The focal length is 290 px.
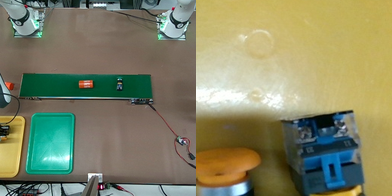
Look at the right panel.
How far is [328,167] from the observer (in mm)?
126

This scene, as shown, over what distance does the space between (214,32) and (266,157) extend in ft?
0.244

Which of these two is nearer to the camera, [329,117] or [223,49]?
[329,117]

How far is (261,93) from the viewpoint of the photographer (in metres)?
0.161

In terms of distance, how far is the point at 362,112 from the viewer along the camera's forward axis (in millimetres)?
172

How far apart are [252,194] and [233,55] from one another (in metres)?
0.074

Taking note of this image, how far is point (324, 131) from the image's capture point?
5.22 inches

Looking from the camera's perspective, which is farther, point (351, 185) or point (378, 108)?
point (378, 108)

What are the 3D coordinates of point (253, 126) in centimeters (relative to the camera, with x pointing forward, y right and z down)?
(15.9, -2.3, 1.6)

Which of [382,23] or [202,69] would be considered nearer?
[202,69]

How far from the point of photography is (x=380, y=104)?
0.573 feet

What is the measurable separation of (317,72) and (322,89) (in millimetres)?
11

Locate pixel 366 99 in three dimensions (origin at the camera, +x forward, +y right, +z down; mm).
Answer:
(173, 41, 1)

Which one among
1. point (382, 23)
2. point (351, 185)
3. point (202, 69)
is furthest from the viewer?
point (382, 23)

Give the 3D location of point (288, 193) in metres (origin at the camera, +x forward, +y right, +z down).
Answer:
(0.161, -0.003, 0.053)

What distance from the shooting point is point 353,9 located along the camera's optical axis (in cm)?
17.5

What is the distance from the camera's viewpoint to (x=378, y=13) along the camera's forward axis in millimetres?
178

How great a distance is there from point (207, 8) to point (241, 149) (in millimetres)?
80

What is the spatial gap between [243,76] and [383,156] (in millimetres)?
92

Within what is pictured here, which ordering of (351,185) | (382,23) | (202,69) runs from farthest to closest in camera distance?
1. (382,23)
2. (202,69)
3. (351,185)

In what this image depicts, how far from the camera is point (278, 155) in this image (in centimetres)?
16.1

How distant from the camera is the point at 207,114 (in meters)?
0.154
